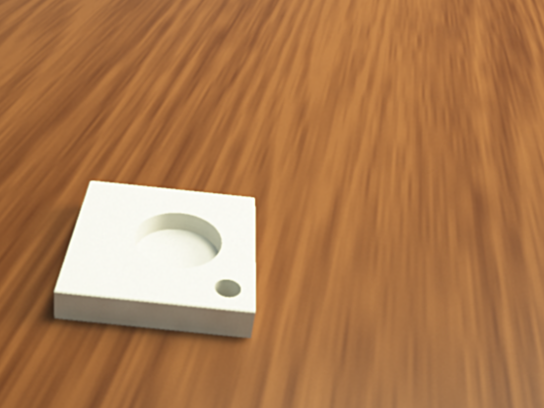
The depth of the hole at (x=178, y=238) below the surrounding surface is 9 mm.
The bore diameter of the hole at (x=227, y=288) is 10 mm.
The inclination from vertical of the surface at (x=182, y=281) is 90 degrees.
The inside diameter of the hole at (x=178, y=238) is 35 mm.
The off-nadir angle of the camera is 55 degrees.
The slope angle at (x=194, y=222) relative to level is 90 degrees.
